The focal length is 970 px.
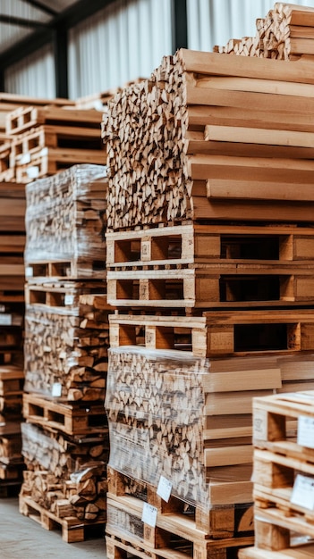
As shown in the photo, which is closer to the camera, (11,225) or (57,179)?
(57,179)

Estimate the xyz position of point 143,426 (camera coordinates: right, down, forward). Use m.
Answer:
(-0.08, 0.92, 6.07)

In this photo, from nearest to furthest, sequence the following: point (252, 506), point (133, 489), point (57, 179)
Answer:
point (252, 506), point (133, 489), point (57, 179)

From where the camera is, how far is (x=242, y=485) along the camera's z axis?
5355 mm

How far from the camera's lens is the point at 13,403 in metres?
9.08

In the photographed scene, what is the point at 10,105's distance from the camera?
1229cm

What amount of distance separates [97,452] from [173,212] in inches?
101

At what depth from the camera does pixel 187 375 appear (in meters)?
5.52

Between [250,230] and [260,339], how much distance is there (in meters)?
1.02

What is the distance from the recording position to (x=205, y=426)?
17.5ft

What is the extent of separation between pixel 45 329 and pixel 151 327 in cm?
219

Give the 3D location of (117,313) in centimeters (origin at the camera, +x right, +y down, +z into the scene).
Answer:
(-26, 23, 646)

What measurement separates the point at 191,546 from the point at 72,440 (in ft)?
5.61

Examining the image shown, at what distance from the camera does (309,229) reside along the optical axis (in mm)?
5668

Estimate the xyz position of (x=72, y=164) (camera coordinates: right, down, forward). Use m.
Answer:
(-0.78, -1.06, 8.94)

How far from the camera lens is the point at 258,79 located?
561cm

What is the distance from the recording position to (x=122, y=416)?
6359mm

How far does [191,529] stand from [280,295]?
4.73 feet

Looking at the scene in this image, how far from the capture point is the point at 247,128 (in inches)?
216

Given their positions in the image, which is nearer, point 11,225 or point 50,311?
point 50,311

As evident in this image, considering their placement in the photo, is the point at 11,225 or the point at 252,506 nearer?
the point at 252,506

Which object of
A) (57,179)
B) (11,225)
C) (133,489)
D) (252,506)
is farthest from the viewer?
(11,225)

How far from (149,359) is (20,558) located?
189 centimetres
